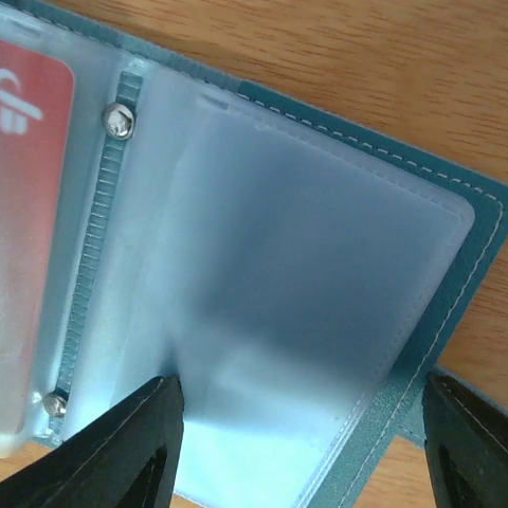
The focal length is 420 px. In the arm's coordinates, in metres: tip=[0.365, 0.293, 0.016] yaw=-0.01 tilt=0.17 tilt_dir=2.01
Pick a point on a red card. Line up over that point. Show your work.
Red card: at (17, 89)
Going straight down, the gripper lands at: (302, 398)
Error right in the image ≈ -0.054 m
Error up in the image ≈ 0.067 m
Image right, in the arm's axes = (cos(yaw), sin(yaw)) = (cos(-0.01), sin(-0.01)) = (1.000, -0.010)
Image up, in the arm's axes = (-sin(yaw), cos(yaw)) = (0.010, 1.000)
Move = error right × image right + error up × image up = -0.054 × (1.000, -0.010) + 0.067 × (0.010, 1.000) = (-0.053, 0.068) m
New position = tip + move = (0.365, 0.293) + (-0.053, 0.068) = (0.312, 0.361) m
Length of the move = √((-0.053)² + 0.068²) = 0.086 m
Lined up already (within 0.02 m)? 0.086 ≥ 0.02, so no
